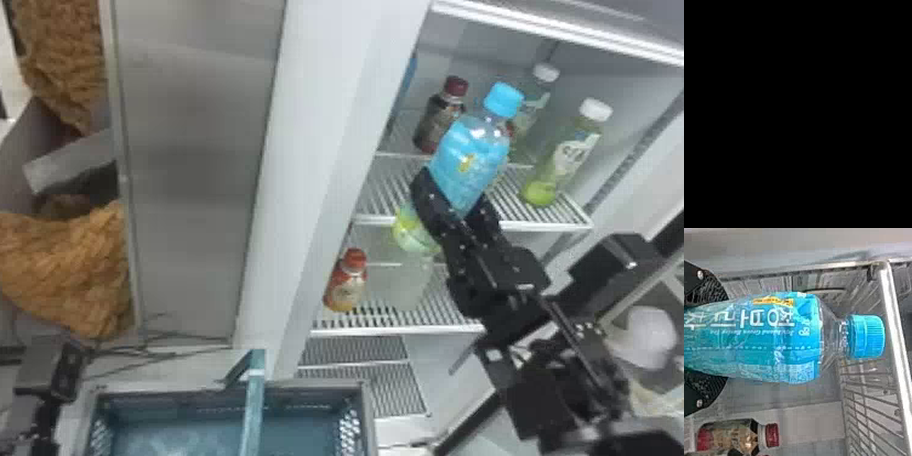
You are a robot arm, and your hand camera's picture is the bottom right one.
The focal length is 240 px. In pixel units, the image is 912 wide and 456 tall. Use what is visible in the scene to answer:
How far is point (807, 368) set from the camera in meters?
0.120

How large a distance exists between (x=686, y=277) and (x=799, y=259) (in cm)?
15.3

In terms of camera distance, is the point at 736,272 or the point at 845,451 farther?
the point at 845,451

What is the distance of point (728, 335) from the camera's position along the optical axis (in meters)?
0.121

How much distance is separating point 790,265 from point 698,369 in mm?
177

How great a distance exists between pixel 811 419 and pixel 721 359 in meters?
0.460

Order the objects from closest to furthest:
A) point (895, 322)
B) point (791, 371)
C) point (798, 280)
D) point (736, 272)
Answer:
point (791, 371)
point (895, 322)
point (736, 272)
point (798, 280)

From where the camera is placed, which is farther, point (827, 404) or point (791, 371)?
point (827, 404)

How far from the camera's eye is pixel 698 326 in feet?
0.417

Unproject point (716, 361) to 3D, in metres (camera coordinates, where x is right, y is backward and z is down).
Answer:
(-0.043, -0.127, 0.010)

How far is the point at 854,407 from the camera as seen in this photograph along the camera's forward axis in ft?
1.498

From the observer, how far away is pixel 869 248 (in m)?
0.249

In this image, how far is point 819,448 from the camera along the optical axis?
550 millimetres

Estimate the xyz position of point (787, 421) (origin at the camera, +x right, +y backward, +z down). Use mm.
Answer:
(-25, -548, 180)

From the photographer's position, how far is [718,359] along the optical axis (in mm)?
126

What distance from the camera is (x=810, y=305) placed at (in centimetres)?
11.8

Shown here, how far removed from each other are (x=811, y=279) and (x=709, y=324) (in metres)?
0.212

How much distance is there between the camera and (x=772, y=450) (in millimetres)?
550

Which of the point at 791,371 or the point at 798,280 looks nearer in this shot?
the point at 791,371

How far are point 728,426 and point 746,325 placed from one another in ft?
1.060

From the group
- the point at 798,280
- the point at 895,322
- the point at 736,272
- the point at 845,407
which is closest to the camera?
the point at 895,322

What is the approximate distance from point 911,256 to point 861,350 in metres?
0.209

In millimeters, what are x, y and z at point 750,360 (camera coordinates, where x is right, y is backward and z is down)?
(-23, -120, 9)
